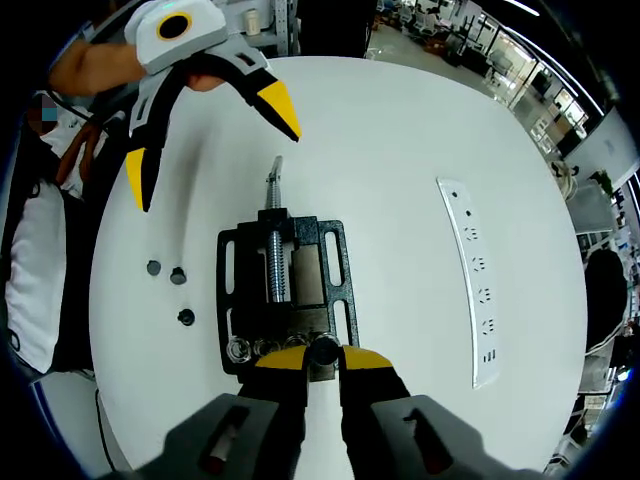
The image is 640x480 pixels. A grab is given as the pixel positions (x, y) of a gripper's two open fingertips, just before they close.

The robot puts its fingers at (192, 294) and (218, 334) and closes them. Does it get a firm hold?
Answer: No

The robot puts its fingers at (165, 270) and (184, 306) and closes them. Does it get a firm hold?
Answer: No

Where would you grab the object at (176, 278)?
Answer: [[174, 293], [184, 258]]

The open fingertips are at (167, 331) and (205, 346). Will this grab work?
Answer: No

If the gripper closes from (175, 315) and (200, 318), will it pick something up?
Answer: Yes

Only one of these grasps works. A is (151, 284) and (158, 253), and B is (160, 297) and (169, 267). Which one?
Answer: A

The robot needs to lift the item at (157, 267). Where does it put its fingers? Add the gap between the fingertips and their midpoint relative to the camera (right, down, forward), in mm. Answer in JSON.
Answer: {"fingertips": [[151, 284], [160, 254]], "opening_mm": 39, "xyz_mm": [-206, 27, 197]}

